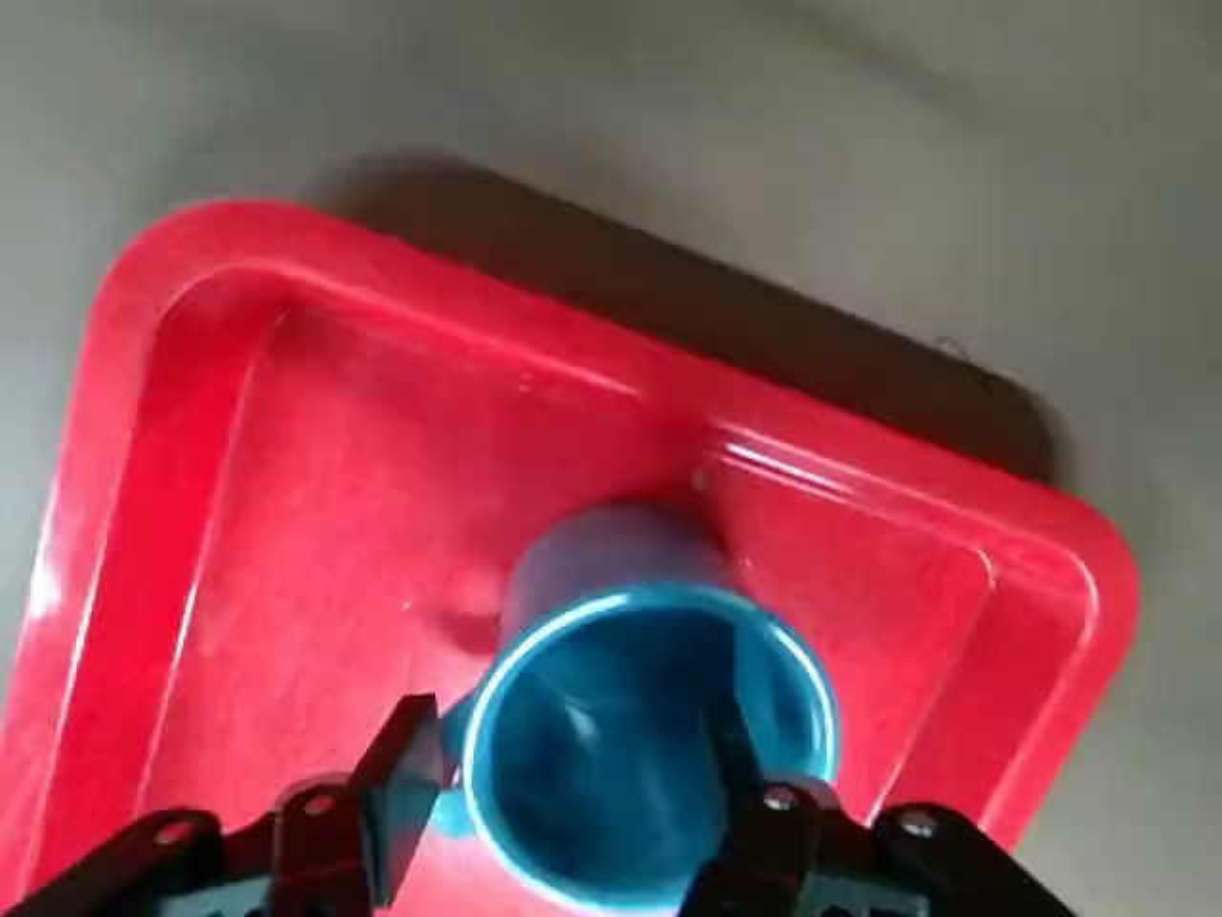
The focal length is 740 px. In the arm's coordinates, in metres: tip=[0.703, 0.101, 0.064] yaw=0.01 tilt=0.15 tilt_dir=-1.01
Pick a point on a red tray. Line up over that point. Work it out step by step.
Red tray: pixel (329, 425)
Where the gripper would land: (569, 624)
Offset right in the image ≈ -0.060 m
Offset up in the image ≈ 0.055 m
Image right, in the arm's axes = (cos(yaw), sin(yaw)) = (cos(0.01), sin(0.01)) = (1.000, 0.010)
Image up, in the arm's axes = (-sin(yaw), cos(yaw)) = (-0.010, 1.000)
Move = offset right · image right + offset up · image up = -0.060 · (1.000, 0.010) + 0.055 · (-0.010, 1.000) = (-0.061, 0.054) m
Target = tip + move = (0.703, 0.101) + (-0.061, 0.054) = (0.642, 0.155) m
Distance to move = √((-0.061)² + 0.054²) = 0.081 m
Lined up to begin with (within 0.02 m)? 0.081 ≥ 0.02, so no
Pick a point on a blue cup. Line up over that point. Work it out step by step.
Blue cup: pixel (592, 788)
Where the gripper would land: (569, 624)
Offset right in the image ≈ 0.005 m
Offset up in the image ≈ -0.027 m
Image right, in the arm's axes = (cos(yaw), sin(yaw)) = (cos(0.01), sin(0.01)) = (1.000, 0.010)
Image up, in the arm's axes = (-sin(yaw), cos(yaw)) = (-0.010, 1.000)
Move = offset right · image right + offset up · image up = 0.005 · (1.000, 0.010) + (-0.027) · (-0.010, 1.000) = (0.005, -0.027) m
Target = tip + move = (0.703, 0.101) + (0.005, -0.027) = (0.708, 0.074) m
Distance to move = √(0.005² + (-0.027)²) = 0.027 m
Lined up to begin with (within 0.02 m)? 0.027 ≥ 0.02, so no
